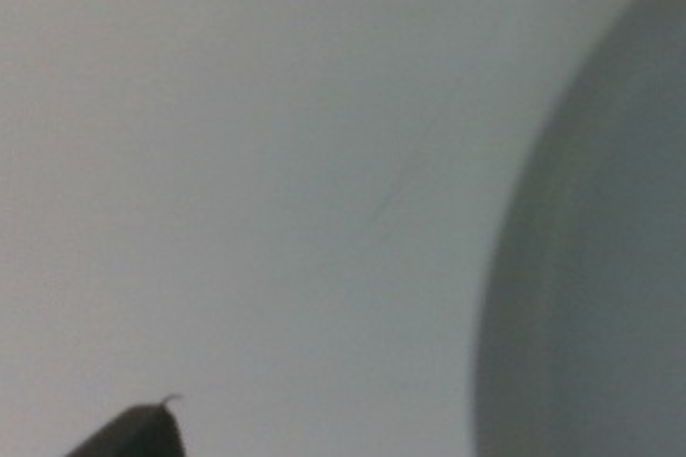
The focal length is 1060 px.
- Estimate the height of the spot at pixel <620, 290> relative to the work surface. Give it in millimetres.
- 0 mm.
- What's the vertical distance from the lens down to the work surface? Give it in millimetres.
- 171 mm.
